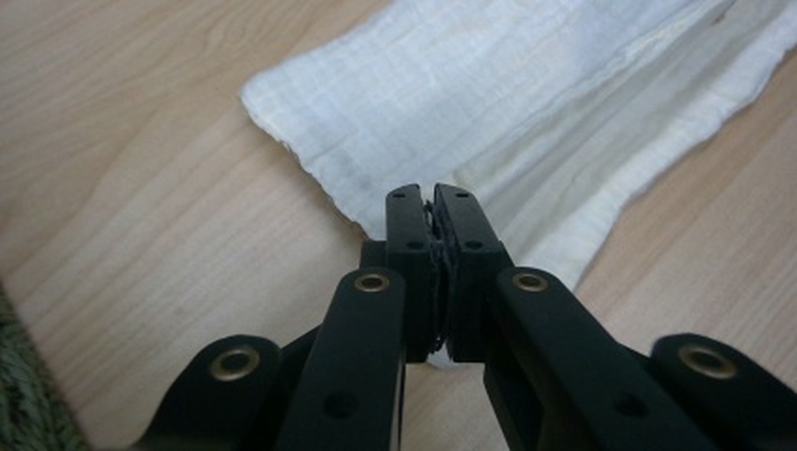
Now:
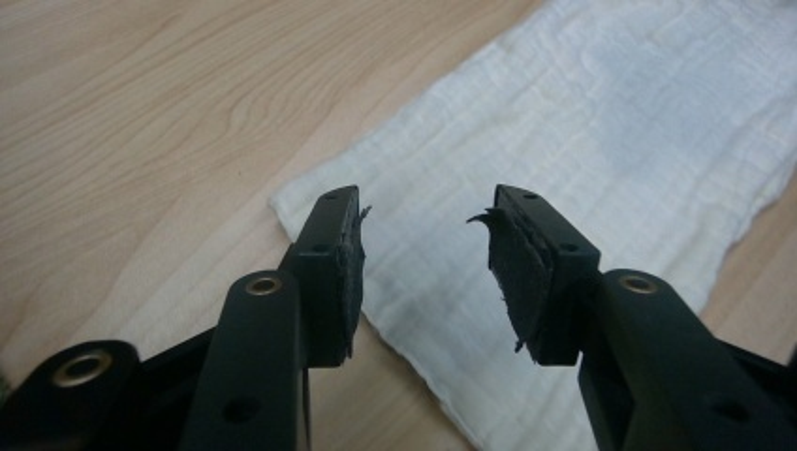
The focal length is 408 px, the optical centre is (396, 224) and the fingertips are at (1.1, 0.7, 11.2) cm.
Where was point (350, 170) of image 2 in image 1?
[318, 64]
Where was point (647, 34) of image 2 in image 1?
out of view
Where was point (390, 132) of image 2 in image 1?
[359, 32]
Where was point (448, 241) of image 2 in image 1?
[409, 129]
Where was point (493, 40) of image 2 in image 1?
out of view
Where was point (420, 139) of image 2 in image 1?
[388, 39]
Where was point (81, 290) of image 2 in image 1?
[63, 195]
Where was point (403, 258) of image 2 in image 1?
[362, 141]
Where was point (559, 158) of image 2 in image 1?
[527, 61]
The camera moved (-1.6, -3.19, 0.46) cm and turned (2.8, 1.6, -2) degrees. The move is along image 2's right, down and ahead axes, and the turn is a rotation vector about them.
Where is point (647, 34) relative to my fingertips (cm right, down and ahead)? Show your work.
Same point in image 1: out of view, so can't triangulate
Estimated depth ≈ 22.0 cm
Right of the camera ≈ 13.7 cm
Down from the camera ≈ -10.4 cm
From the fingertips = (right, down, depth) - fingertips = (13.7, -10.4, 22.0) - (1.1, 0.7, 11.2) = (12.6, -11.1, 10.8) cm
Between the fingers? no
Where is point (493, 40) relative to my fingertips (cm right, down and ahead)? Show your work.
Same point in image 1: out of view, so can't triangulate
Estimated depth ≈ 21.1 cm
Right of the camera = (x - centre x) × depth / focal length = (493 - 396) × 21.1 / 408 = 5.0 cm
Down from the camera = (y - centre y) × depth / focal length = (40 - 224) × 21.1 / 408 = -9.5 cm
From the fingertips = (right, down, depth) - fingertips = (5.0, -9.5, 21.1) - (1.1, 0.7, 11.2) = (3.9, -10.2, 9.9) cm
Between the fingers? no
